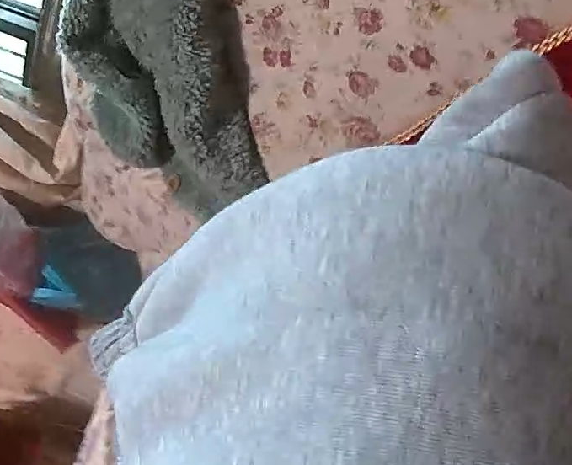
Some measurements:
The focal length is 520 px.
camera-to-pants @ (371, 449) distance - 9.7 cm
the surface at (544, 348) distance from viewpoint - 10.1 cm
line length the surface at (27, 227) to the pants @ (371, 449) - 120.8 cm
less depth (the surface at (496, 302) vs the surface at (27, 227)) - The surface at (496, 302)
